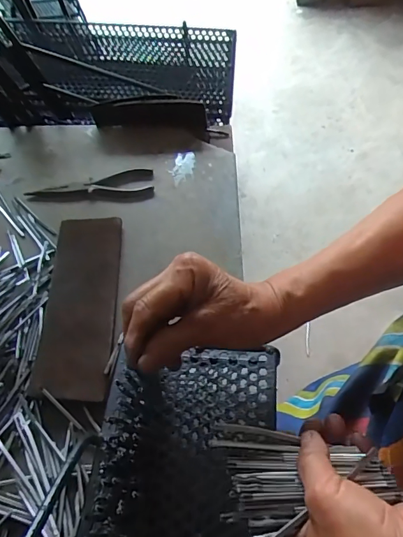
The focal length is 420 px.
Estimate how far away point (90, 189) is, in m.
0.636
